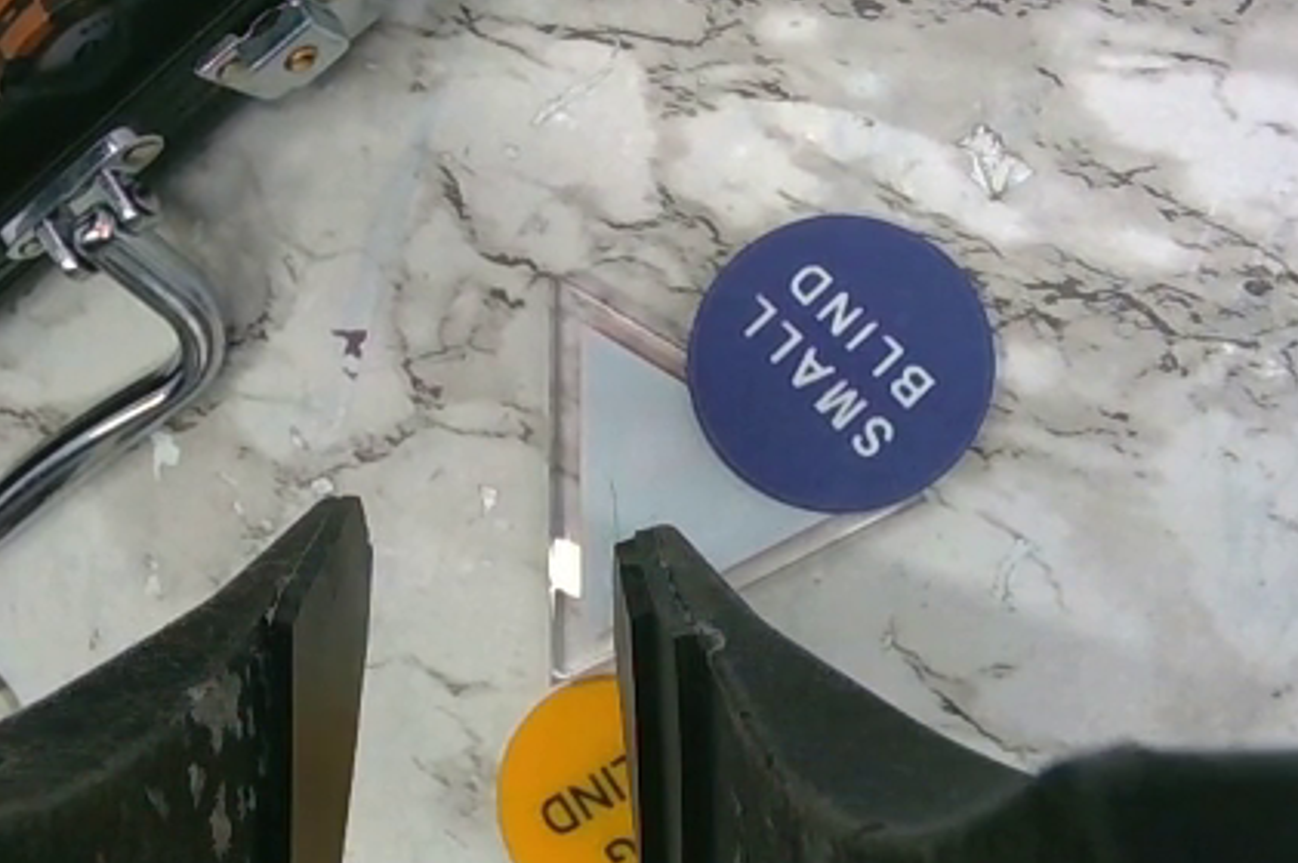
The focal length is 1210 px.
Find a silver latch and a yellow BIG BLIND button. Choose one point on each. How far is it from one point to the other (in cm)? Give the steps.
Silver latch: pixel (331, 7), depth: about 19.5 cm
Yellow BIG BLIND button: pixel (565, 775), depth: about 21.6 cm
Offset in the image plane: about 13.6 cm
Depth offset = 21.6 - 19.5 = 2.1 cm
Distance = sqrt(offset in the image plane^2 + depth offset^2) = sqrt(13.6^2 + 2.1^2) = 13.8 cm
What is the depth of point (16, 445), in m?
0.25
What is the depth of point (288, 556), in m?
0.13
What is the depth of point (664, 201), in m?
0.21
